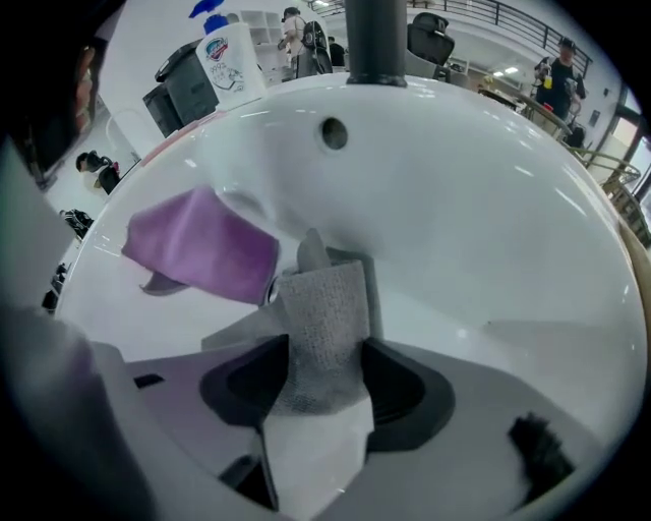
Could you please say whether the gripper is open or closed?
Partly open, around a cloth
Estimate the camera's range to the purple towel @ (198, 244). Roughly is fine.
0.14 m.
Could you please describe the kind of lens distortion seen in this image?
The image has a strong wide-angle, fisheye look with dark, rounded corners.
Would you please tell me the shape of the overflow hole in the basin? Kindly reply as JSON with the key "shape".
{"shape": "round"}
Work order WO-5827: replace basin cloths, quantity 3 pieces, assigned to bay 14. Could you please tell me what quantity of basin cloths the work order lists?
The work order lists 3 pieces.
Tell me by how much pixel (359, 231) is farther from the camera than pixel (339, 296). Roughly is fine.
0.03 m.
